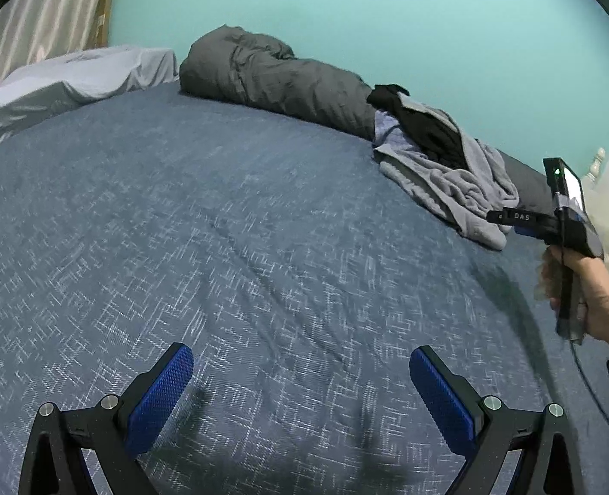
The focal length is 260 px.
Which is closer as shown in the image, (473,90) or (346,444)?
(346,444)

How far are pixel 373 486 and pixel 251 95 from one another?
0.779 meters

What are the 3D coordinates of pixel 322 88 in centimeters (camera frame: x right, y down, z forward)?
(4.8, -41.6, 60.2)

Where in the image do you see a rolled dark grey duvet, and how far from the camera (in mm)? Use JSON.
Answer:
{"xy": [274, 81], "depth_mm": 598}

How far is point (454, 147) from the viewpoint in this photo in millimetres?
586

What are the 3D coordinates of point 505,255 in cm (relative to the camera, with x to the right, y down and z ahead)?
(43.3, 0.9, 45.0)

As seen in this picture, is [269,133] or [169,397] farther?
[269,133]

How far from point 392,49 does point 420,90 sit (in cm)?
19.7

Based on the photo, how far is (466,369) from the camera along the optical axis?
20.4 cm

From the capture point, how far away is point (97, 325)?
13.9 cm

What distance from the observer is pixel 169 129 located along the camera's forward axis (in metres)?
0.430

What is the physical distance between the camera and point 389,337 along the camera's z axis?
0.212 m

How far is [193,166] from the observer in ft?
1.108

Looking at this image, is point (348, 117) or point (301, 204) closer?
point (301, 204)

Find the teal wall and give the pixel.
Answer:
[428,30]

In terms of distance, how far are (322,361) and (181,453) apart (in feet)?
0.380

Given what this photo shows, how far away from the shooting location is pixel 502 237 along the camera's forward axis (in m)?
0.450

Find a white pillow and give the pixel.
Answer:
(55, 86)

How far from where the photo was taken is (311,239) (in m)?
0.282

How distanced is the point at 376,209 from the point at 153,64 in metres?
0.983
